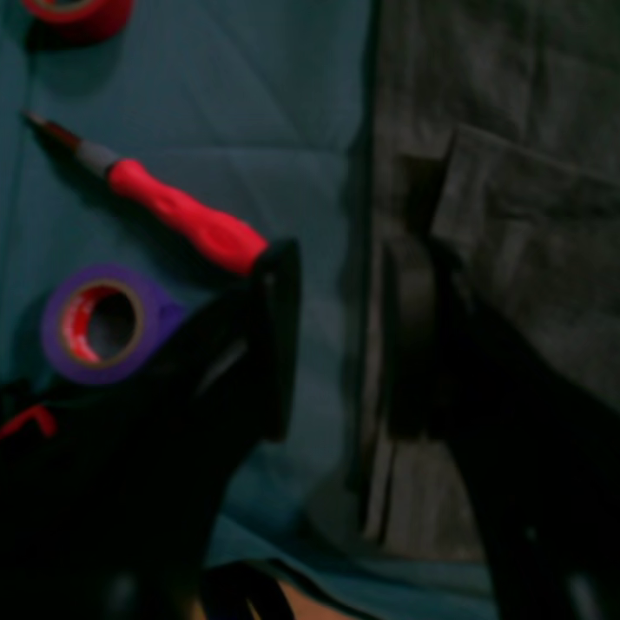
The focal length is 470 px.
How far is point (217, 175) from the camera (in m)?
0.213
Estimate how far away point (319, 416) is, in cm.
19.5
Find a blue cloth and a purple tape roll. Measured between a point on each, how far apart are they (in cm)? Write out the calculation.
Blue cloth: pixel (222, 93), depth ≈ 21.9 cm
Purple tape roll: pixel (102, 280), depth ≈ 19.6 cm
Offset in the image plane ≈ 9.8 cm
Depth offset = 21.9 - 19.6 = 2.3 cm
Distance = sqrt(offset in the image plane^2 + depth offset^2) = sqrt(9.8^2 + 2.3^2) = 10.1 cm
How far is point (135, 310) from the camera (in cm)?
20.5
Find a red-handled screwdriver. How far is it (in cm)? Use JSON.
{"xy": [219, 234], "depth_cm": 19.5}
